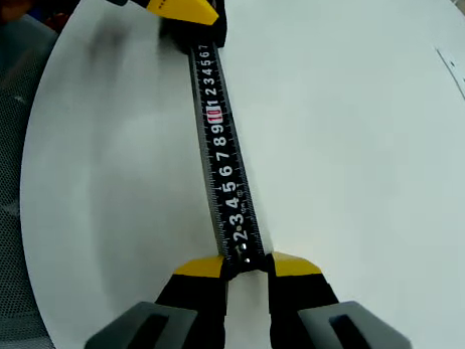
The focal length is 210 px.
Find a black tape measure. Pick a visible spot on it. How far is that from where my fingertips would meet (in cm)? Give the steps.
Where the fingertips would meet: at (246, 251), depth ~ 12.5 cm
Black tape measure: at (226, 184), depth ~ 12.0 cm
Ahead = object depth - fingertip depth = 12.0 - 12.5 = -0.5 cm
Right of the fingertips ~ -1.1 cm
Down from the fingertips ~ -4.5 cm
Total distance = sqrt(ahead**2 + right**2 + down**2) = sqrt((-0.5)**2 + (-1.1)**2 + (-4.5)**2) = 4.7 cm
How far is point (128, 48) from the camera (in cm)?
18.0
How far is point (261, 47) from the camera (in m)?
0.176
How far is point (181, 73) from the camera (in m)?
0.167
